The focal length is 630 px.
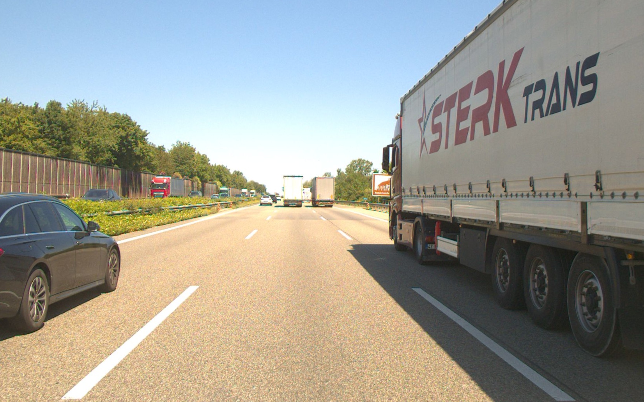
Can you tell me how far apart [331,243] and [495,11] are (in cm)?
1235

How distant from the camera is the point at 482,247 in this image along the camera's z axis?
393 inches

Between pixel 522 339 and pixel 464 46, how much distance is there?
17.8ft

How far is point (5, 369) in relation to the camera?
5492 millimetres

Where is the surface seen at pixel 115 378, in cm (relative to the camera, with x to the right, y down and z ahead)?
(-172, 142, 526)

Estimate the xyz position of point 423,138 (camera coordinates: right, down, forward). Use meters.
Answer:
(2.29, -1.35, 14.23)

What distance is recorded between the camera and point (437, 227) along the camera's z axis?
42.6ft

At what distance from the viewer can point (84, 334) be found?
6.89m

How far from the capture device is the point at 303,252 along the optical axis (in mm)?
17123

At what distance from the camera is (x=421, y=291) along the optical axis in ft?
33.4

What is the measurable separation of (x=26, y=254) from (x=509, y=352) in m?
5.11

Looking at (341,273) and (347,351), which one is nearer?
(347,351)

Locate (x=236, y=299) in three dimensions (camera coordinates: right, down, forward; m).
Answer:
(-1.26, 1.39, 9.29)

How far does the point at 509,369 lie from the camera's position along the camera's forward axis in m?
5.73

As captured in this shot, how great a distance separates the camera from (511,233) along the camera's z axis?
8882mm

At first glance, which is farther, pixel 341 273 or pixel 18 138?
pixel 18 138

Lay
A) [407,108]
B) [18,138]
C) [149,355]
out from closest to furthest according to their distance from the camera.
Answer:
1. [149,355]
2. [407,108]
3. [18,138]

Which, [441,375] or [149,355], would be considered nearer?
[441,375]

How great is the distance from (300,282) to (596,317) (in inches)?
232

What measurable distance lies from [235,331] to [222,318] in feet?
2.62

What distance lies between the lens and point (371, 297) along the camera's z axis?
959 cm

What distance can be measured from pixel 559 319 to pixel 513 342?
41.8 inches

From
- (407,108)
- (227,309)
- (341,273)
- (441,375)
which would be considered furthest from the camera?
(407,108)
